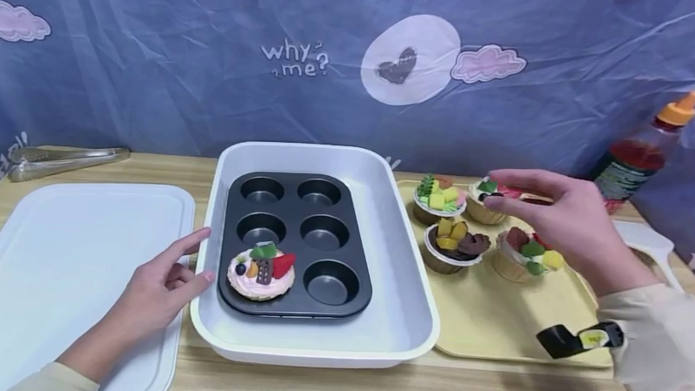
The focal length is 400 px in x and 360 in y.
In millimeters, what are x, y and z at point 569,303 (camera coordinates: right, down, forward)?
(261, 145, 551)

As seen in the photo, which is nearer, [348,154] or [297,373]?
[297,373]

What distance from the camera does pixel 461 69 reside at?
56.7cm

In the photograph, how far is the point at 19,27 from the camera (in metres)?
0.440

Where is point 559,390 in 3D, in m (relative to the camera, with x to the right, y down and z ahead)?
(0.215, 0.225, 0.477)

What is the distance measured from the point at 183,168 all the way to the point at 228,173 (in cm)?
10.4

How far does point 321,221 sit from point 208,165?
0.765 ft

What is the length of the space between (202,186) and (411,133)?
1.081 feet

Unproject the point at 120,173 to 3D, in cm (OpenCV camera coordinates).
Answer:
(-35.3, -3.8, 57.8)

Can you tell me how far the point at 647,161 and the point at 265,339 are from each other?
0.574 meters

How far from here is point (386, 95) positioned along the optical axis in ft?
1.863

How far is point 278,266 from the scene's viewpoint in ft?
1.442

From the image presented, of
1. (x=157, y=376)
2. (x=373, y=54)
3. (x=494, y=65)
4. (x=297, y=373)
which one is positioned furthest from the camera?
(x=494, y=65)

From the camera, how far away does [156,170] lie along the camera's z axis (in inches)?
23.73

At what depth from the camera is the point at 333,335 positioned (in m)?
0.447

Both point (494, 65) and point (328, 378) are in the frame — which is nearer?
point (328, 378)

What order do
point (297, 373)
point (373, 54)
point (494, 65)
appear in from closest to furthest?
point (297, 373) < point (373, 54) < point (494, 65)

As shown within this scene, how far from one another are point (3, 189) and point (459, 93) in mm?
671

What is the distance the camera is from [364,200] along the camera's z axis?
2.063 feet

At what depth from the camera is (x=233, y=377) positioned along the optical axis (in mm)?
404

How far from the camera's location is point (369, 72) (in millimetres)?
536

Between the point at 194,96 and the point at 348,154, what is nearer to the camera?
the point at 194,96

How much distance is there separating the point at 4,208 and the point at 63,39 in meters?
0.273
